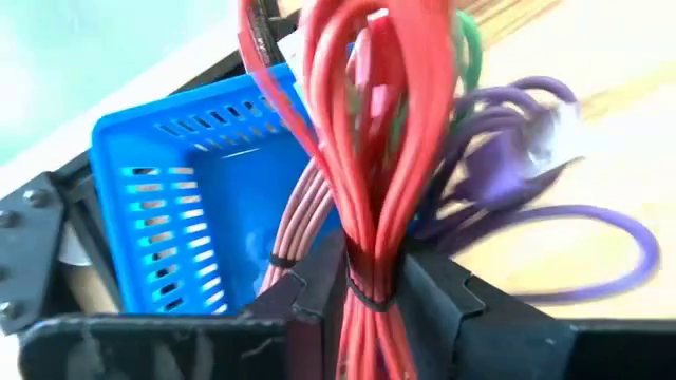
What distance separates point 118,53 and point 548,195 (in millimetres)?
245

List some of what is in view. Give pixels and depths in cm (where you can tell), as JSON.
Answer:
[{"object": "black tie", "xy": [370, 300]}, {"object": "small blue slotted basket", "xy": [174, 211], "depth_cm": 16.1}]

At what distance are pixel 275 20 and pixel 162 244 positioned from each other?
0.115 m

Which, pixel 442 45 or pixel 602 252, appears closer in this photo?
pixel 442 45

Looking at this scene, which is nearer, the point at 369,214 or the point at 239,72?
the point at 369,214

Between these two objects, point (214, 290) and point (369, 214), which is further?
point (214, 290)

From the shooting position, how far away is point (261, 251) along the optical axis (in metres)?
0.176

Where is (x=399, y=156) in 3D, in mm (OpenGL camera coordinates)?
(15, 9, -87)

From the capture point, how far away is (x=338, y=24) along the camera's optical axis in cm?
7.9

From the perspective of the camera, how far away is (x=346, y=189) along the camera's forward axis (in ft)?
0.292

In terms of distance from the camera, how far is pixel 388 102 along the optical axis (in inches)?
3.42

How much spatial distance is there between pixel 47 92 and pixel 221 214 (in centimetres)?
12.9

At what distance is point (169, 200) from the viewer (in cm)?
15.9

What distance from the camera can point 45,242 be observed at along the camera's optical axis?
16.3 cm

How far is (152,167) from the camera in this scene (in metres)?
0.154

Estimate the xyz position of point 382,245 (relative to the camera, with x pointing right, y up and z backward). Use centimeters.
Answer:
(1.1, -1.4, -8.9)

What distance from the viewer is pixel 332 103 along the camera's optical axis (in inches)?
3.32

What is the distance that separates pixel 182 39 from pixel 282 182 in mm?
96
